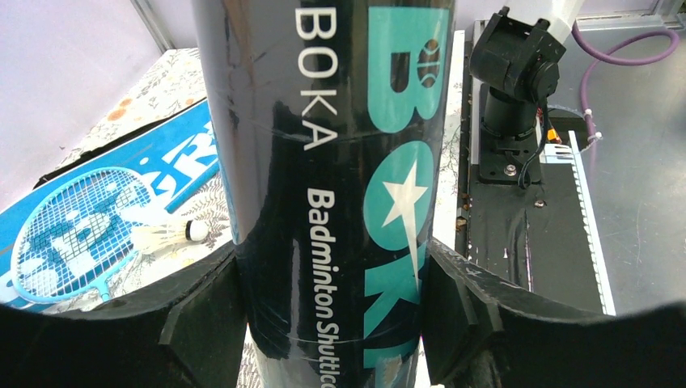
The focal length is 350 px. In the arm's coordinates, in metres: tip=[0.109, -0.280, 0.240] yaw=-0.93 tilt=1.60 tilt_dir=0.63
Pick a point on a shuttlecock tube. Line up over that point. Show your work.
Shuttlecock tube: pixel (324, 70)
Spot straight below the gripper: (388, 377)
Error right in the image ≈ 0.016 m, ignoring height (the point only appears left of the landing spot because of the viewpoint)
Error up in the image ≈ -0.023 m, ignoring height (the point only appears above the landing spot because of the viewpoint)
Image right, in the arm's axes = (cos(yaw), sin(yaw)) = (cos(-0.93), sin(-0.93)) = (0.598, -0.802)
Image up, in the arm's axes = (-sin(yaw), cos(yaw)) = (0.802, 0.598)
Move = error right * image right + error up * image up = 0.016 * (0.598, -0.802) + (-0.023) * (0.802, 0.598) = (-0.009, -0.027) m
Goal = tip + move = (0.109, -0.280) + (-0.009, -0.027) = (0.100, -0.307) m
Length of the move = sqrt((-0.009)^2 + (-0.027)^2) = 0.028 m
Lined up to begin with (within 0.02 m)? 0.028 >= 0.02, so no
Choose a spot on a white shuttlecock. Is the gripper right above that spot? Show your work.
White shuttlecock: pixel (153, 238)
Spot straight below the gripper: (388, 377)
Error right in the image ≈ -0.275 m
Error up in the image ≈ 0.163 m
Image right, in the arm's axes = (cos(yaw), sin(yaw)) = (cos(-0.93), sin(-0.93)) = (0.598, -0.802)
Image up, in the arm's axes = (-sin(yaw), cos(yaw)) = (0.802, 0.598)
Move = error right * image right + error up * image up = -0.275 * (0.598, -0.802) + 0.163 * (0.802, 0.598) = (-0.034, 0.318) m
Goal = tip + move = (0.109, -0.280) + (-0.034, 0.318) = (0.075, 0.038) m
Length of the move = sqrt((-0.034)^2 + 0.318^2) = 0.320 m
Lined up (within 0.02 m)? 0.320 >= 0.02, so no
